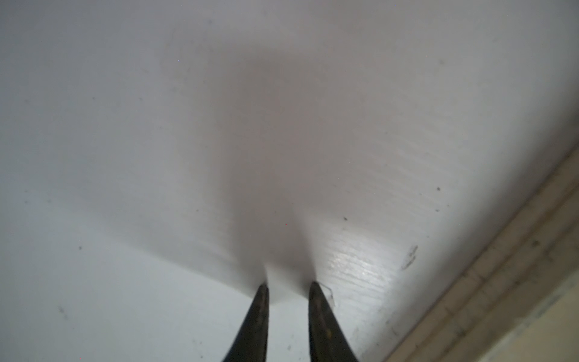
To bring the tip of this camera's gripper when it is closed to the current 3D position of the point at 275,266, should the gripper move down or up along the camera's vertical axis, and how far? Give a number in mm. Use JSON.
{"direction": "up", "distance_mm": 17}

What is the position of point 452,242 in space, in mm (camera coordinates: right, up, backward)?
(62, -23, -76)

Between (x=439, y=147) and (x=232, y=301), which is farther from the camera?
(x=232, y=301)

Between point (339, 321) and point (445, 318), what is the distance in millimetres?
42

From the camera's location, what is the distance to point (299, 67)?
5.8 centimetres

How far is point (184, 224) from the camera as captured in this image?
7.6cm

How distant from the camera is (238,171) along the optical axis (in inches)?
2.70

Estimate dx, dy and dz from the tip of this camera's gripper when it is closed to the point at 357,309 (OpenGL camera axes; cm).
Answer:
(3.0, -0.4, 0.7)

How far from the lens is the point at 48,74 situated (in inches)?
2.35

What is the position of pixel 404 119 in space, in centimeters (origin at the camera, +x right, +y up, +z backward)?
(3.5, 1.7, -6.2)

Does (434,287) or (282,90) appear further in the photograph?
(434,287)

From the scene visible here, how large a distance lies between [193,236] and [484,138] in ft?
0.340

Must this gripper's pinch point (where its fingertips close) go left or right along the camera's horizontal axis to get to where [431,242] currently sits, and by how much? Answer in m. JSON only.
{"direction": "right", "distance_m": 0.054}

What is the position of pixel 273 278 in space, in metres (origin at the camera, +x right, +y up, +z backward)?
(-0.006, -0.039, -0.083)

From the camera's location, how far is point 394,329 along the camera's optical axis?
0.302 ft

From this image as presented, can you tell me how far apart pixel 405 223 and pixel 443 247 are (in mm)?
19

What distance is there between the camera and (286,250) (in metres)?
0.079

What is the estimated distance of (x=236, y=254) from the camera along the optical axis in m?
0.080

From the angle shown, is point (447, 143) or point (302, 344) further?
point (302, 344)

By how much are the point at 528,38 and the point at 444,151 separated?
0.108ft

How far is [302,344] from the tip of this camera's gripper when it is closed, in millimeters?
25

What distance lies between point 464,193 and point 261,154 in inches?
2.77

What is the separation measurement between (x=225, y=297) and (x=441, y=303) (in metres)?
0.092

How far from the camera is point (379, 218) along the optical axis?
0.074m

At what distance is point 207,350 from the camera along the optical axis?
0.323 ft
